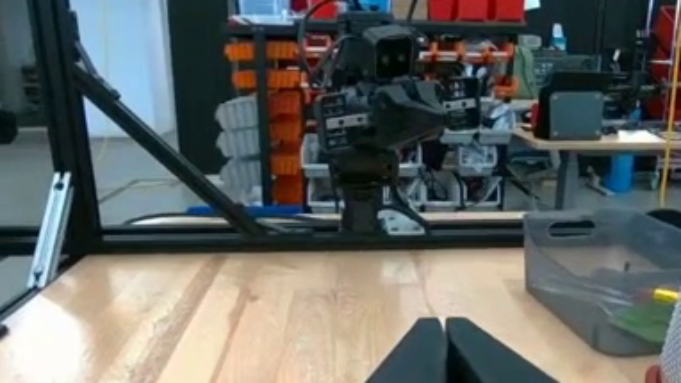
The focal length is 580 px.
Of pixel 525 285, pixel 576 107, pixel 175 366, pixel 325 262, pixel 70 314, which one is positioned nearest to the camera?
pixel 175 366

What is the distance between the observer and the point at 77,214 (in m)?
0.661

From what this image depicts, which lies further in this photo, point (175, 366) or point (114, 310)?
point (114, 310)

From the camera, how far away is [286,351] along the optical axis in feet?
1.432

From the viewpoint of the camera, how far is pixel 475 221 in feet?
2.347

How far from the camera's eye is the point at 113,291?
53.3cm

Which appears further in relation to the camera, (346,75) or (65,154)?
(65,154)

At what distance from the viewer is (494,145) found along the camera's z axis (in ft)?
8.026

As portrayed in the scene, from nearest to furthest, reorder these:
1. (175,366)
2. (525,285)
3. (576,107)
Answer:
1. (175,366)
2. (525,285)
3. (576,107)

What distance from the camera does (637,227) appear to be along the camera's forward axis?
1.973ft

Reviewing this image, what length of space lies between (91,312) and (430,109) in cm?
35.6

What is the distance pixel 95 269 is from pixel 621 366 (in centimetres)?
48.7

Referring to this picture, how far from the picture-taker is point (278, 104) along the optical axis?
2.674 m

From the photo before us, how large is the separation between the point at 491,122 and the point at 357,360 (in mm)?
2098

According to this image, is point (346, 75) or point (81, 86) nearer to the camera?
point (346, 75)

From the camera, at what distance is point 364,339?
0.452 metres

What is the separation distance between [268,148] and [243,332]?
7.483 feet

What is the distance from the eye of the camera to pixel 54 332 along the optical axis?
46.4 centimetres

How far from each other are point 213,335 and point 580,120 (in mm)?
2149

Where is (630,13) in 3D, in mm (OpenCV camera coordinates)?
(1819, -1117, 3576)

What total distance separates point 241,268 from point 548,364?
311 millimetres

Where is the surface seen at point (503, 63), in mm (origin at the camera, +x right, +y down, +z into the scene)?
(692, -539, 2441)

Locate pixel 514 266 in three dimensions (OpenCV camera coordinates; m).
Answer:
(0.183, 0.079, 0.591)
